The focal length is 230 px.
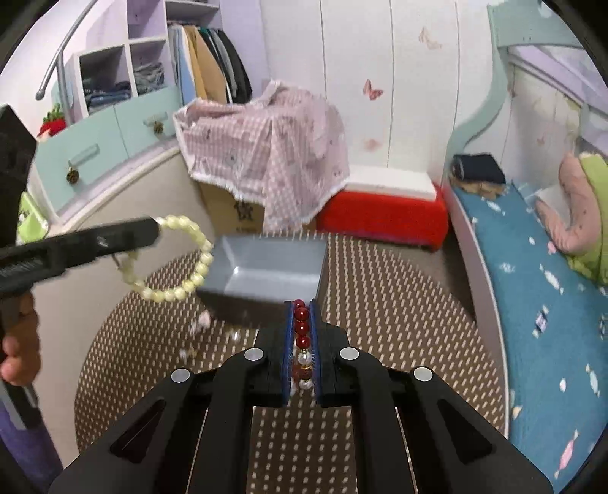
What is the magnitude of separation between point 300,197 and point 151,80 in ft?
3.034

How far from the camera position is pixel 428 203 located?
1.115 metres

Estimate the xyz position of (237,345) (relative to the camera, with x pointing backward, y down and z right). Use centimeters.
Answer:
(-25.7, 10.9, -7.3)

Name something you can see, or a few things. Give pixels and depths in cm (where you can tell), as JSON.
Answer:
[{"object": "bed", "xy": [532, 304]}, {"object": "red bead bracelet", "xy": [302, 326]}, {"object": "grey box", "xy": [266, 266], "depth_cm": 33.0}, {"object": "cloth-covered carton", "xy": [266, 159], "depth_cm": 77.8}, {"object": "curved cabinet", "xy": [95, 152]}, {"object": "dotted brown table", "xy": [380, 323], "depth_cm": 26.1}]

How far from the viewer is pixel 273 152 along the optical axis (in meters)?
0.734

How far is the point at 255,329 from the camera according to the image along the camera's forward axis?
27.2cm

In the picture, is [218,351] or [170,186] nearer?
[218,351]

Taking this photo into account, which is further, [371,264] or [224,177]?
[224,177]

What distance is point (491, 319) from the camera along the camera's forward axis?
55.8cm

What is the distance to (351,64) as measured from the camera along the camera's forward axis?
100.8 cm

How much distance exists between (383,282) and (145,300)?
0.369 m

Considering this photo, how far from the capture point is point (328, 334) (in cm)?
9.2

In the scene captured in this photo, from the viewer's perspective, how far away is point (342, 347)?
84 mm

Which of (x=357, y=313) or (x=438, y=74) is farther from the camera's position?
(x=438, y=74)

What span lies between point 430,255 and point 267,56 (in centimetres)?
161.1

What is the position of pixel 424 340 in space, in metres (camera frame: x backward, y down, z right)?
(-0.233, 0.101, 0.146)

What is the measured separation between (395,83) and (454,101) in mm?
373

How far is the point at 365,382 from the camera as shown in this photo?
0.207 ft
